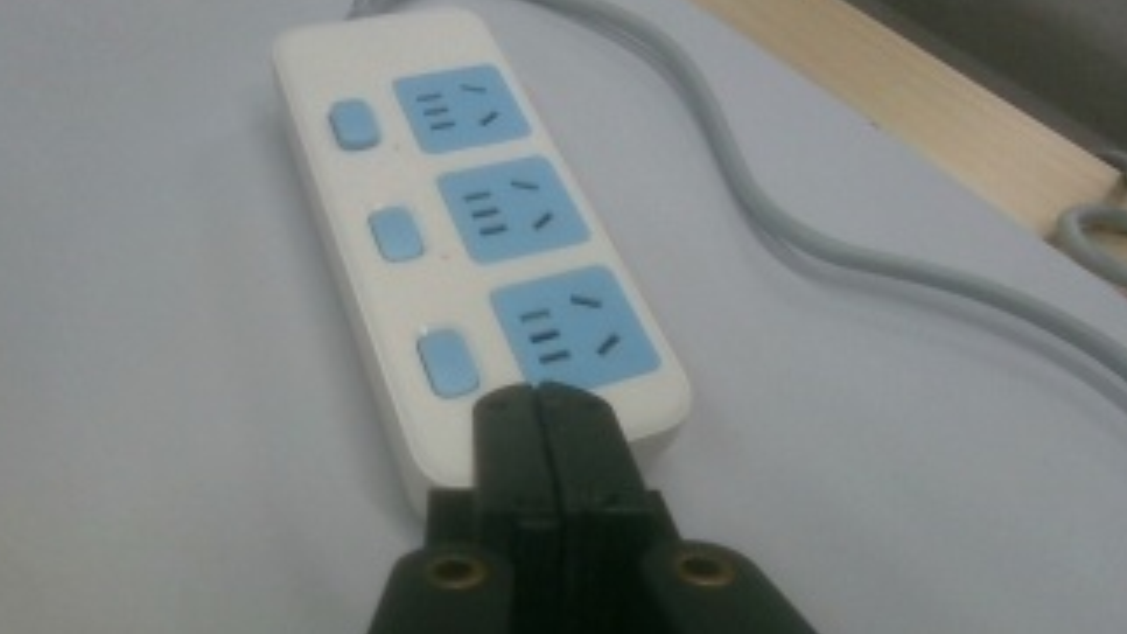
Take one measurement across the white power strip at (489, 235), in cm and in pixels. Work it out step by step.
True size ≈ 7.1 cm
Endpoints: (342, 285), (584, 204)
Size in the image = √((584 − 342)² + (285 − 204)²) = 255 px
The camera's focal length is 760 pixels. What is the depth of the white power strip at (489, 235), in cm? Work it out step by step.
Distance = focal length × true size ÷ size in the image = 760 × 7.1 ÷ 255 = 21.2 cm
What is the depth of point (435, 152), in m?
0.218
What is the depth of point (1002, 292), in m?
0.235
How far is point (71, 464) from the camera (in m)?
0.193
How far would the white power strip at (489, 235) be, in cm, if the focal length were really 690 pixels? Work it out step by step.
Distance = focal length × true size ÷ size in the image = 690 × 7.1 ÷ 255 = 19.2 cm
